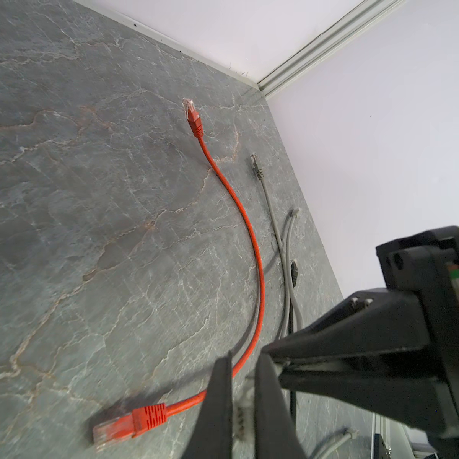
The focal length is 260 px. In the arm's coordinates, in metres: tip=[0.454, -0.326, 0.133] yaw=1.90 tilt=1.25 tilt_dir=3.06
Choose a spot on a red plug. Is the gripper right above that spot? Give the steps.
Red plug: at (111, 432)
Spot straight below the gripper: (86, 391)
Offset right in the picture ~ 0.017 m
Offset up in the picture ~ -0.019 m
Picture right, in the arm's axes = (cos(yaw), sin(yaw)) = (cos(1.90), sin(1.90)) = (-0.323, 0.946)
Picture up, in the arm's axes = (-sin(yaw), cos(yaw)) = (-0.946, -0.323)
Move = offset right * picture right + offset up * picture up = 0.017 * (-0.323, 0.946) + (-0.019) * (-0.946, -0.323) = (0.012, 0.022) m
New position = tip + move = (0.454, -0.326) + (0.012, 0.022) = (0.466, -0.304) m
Length of the move = sqrt(0.012**2 + 0.022**2) = 0.025 m
Lined up (within 0.02 m)? 0.025 >= 0.02, so no
